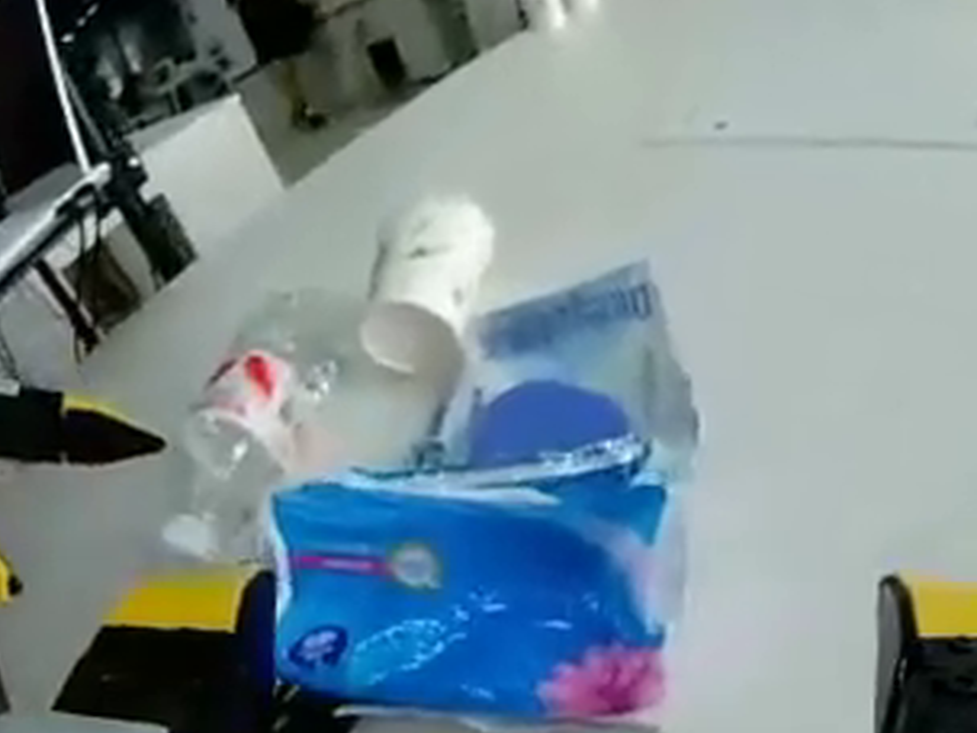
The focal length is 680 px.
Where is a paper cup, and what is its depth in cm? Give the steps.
Position in the image: (438, 242)
Edges: (406, 370), (448, 198)
Size in pixels = √((448 − 406)² + (370 − 198)²) = 177 px
Real size ≈ 9.8 cm
Depth = focal length × real size ÷ size in pixels = 680 × 9.8 ÷ 177 = 37.6 cm
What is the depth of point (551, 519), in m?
0.202
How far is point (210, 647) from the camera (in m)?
0.072
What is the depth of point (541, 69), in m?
0.798
